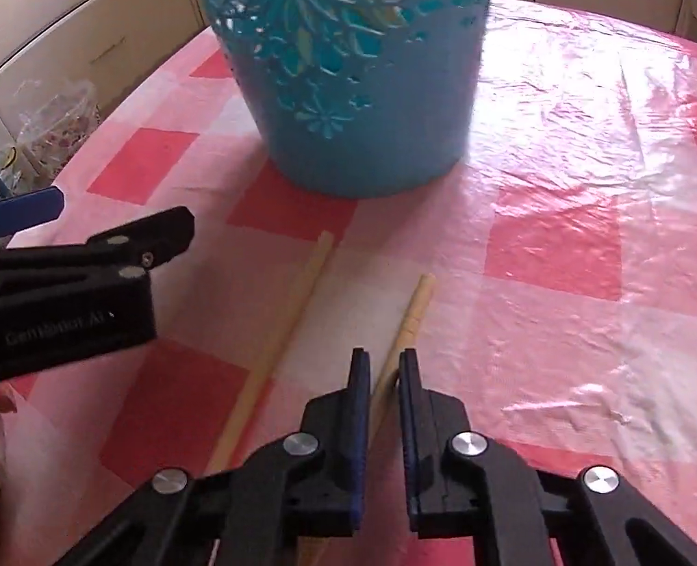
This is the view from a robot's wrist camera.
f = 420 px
**Quick one: depth of pixel (431, 286)? No need to be exact. Write numbers in words.**
fifteen centimetres

**Tell me by how much pixel (260, 297) is farther from the camera than the teal plastic basket seen at (345, 29). No need to be exact. Write numbers in words.**
five centimetres

**Tell me which of pixel (517, 19) and pixel (683, 416) is more distant from the lens.**
pixel (517, 19)

**Camera distance of pixel (639, 383)? No need to be exact. Write numbers in words.**
eleven centimetres

**What is the depth value of pixel (508, 469)? No need to be exact. Write numbers in words.**
seven centimetres

